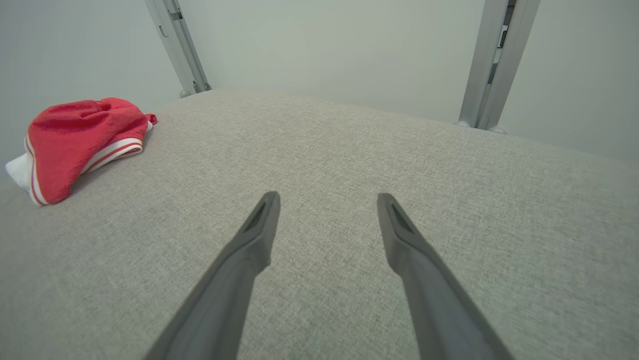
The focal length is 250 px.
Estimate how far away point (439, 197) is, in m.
0.176
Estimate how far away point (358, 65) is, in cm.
59.5
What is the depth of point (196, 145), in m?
0.285
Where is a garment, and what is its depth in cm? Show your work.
Location: (74, 135)
Endpoints: (57, 105), (97, 169)
Size in pixels = √((97 − 57)² + (169 − 105)²) = 75 px
Actual size ≈ 7.9 cm
Distance = focal length × actual size ÷ size in pixels = 250 × 7.9 ÷ 75 = 26.3 cm
